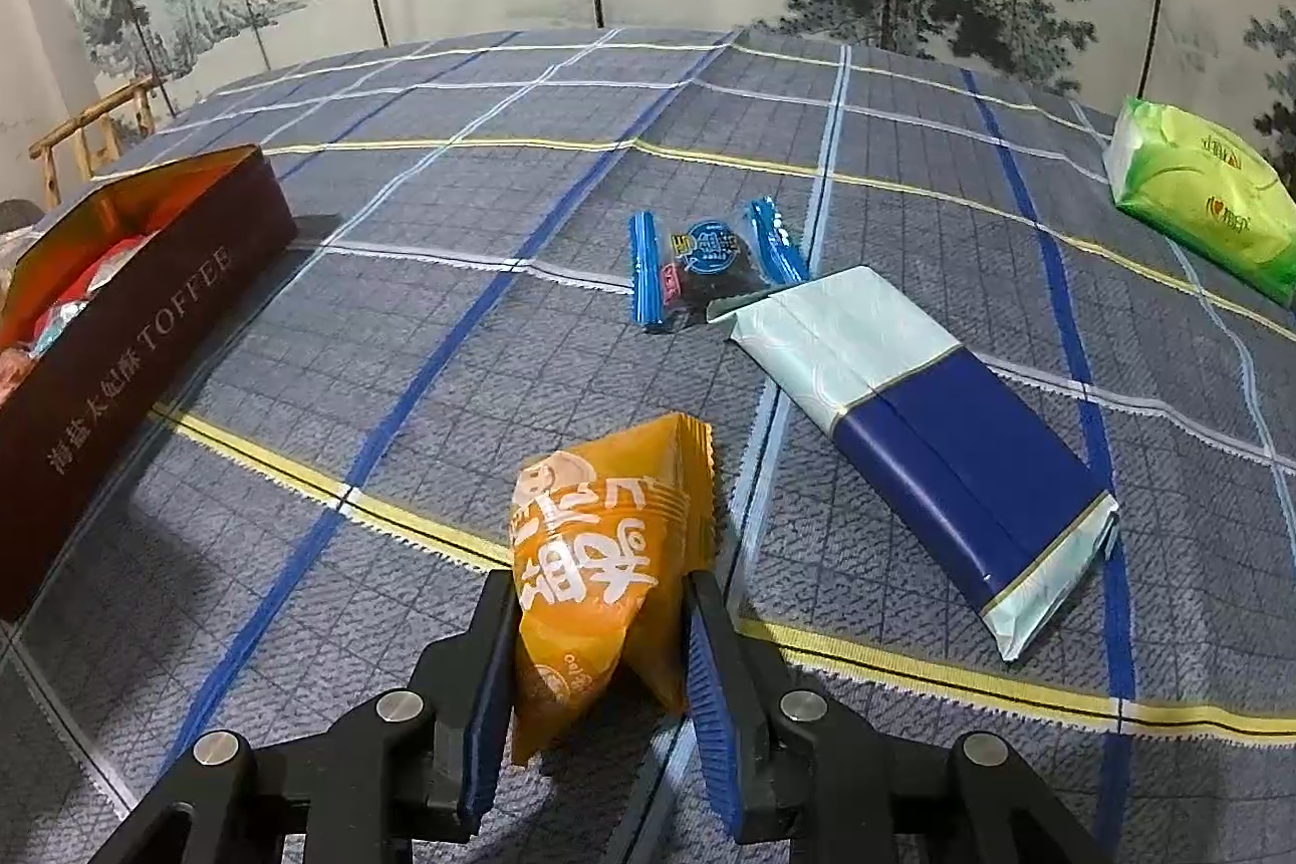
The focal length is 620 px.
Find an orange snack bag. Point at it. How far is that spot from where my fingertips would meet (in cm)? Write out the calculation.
Where the fingertips would meet: pixel (602, 599), depth ≈ 12.9 cm
Orange snack bag: pixel (613, 517), depth ≈ 11.0 cm
Forward = object depth − fingertip depth = 11.0 − 12.9 = -1.9 cm
Right of the fingertips ≈ 0.2 cm
Down from the fingertips ≈ -2.1 cm
Total distance = √(forward² + right² + down²) = √((-1.9)² + 0.2² + (-2.1)²) = 2.8 cm
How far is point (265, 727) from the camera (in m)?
0.118
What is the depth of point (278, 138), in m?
0.398
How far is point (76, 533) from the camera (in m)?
0.162
